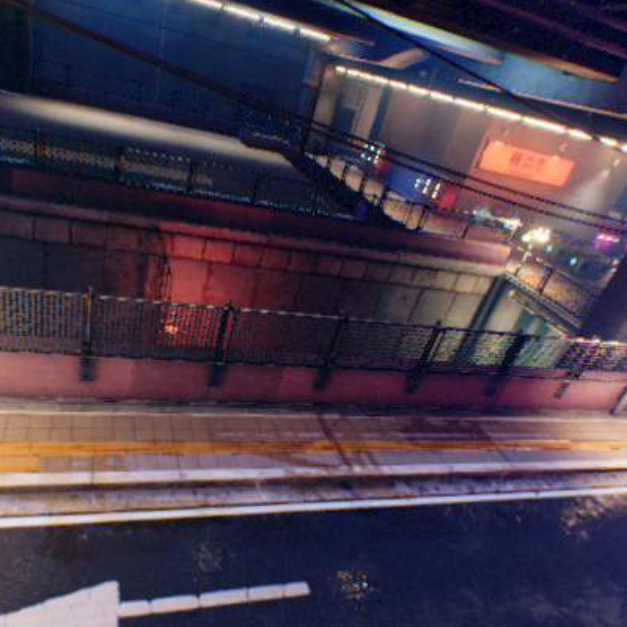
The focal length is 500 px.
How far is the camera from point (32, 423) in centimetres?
803

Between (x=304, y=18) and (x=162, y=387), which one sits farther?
(x=304, y=18)

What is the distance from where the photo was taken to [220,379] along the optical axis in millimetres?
9808

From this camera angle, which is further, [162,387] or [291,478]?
[162,387]

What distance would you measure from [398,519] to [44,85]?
36819 mm

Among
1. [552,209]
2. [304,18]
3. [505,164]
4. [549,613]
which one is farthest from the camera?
[552,209]

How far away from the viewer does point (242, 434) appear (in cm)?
938

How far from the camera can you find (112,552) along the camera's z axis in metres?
6.59

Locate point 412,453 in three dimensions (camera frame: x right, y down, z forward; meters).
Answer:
(2.01, 2.95, 10.42)

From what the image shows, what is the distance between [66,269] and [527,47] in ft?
52.7

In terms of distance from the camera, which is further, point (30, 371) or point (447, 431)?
point (447, 431)

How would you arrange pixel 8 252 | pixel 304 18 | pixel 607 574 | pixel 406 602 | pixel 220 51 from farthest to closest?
pixel 220 51
pixel 304 18
pixel 8 252
pixel 607 574
pixel 406 602

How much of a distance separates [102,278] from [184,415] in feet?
37.3

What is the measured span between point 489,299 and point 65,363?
21411 millimetres

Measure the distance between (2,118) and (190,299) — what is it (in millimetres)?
15537

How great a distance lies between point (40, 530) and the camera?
6.55 m

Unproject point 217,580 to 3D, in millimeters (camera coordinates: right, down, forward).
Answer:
(-1374, 3822, 6703)

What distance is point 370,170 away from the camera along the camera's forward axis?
1595 inches

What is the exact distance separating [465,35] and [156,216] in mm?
11247

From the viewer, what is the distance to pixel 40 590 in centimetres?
581

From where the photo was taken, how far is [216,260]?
65.5 feet

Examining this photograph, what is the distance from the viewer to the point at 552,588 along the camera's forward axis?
8485mm

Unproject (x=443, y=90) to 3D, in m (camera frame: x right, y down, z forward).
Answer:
(6.09, -10.51, 26.21)
